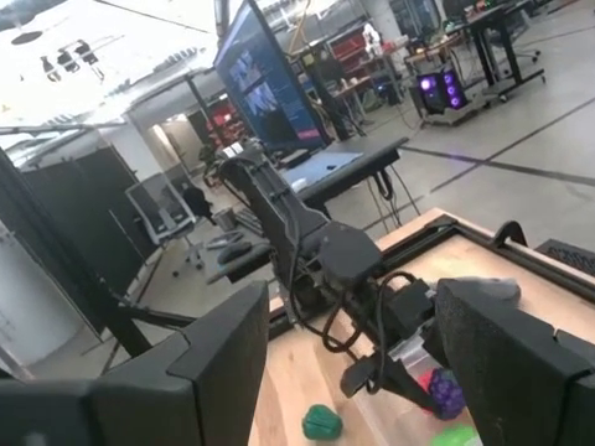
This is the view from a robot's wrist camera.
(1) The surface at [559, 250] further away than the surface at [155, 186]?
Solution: No.
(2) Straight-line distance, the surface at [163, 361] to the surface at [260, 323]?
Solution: 0.03 metres.
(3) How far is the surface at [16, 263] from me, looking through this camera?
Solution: 3.78 metres.
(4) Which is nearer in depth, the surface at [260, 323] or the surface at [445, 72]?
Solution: The surface at [260, 323].
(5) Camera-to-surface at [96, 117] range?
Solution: 4.43 metres.
